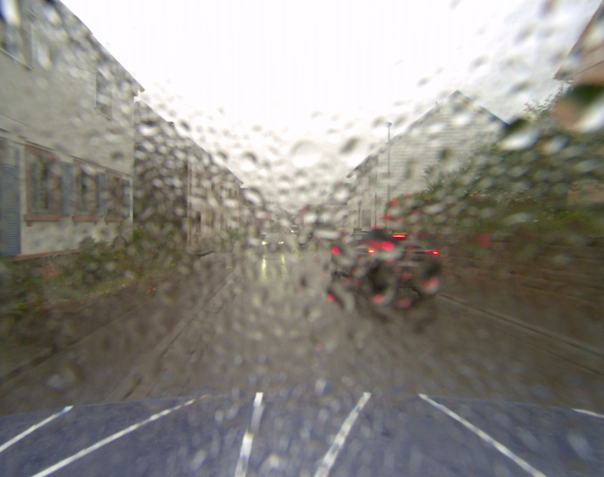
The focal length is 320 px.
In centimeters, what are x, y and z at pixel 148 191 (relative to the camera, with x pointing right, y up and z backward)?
(-904, 270, -1738)

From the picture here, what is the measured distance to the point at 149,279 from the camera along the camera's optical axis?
797 cm

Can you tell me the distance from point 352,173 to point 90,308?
97.3 feet

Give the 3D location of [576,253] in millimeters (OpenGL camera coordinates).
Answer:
(4827, -268, -6463)

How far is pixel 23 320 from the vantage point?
393 cm

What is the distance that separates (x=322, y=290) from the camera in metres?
8.78

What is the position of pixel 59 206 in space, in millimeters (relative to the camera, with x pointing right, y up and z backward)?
(-6125, 799, -7232)

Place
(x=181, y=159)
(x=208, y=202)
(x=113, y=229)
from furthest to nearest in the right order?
(x=208, y=202), (x=181, y=159), (x=113, y=229)

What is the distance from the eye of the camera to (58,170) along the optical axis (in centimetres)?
717

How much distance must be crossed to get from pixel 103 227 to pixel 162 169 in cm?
890

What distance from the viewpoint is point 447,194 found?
16363 millimetres

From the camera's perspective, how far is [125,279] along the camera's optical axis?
7.42m

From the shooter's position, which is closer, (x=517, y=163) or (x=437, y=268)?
(x=437, y=268)

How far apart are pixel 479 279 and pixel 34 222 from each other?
36.0 feet

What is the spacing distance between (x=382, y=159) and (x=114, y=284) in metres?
21.9

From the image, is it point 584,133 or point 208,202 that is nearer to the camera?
point 584,133

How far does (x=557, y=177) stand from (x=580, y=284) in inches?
190

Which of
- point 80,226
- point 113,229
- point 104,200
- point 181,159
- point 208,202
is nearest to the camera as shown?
point 80,226

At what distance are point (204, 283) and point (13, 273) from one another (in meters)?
4.81

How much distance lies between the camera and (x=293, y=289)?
355 inches

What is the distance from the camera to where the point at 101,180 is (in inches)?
355

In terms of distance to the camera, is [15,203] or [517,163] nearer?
[15,203]

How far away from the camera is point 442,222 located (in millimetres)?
12475
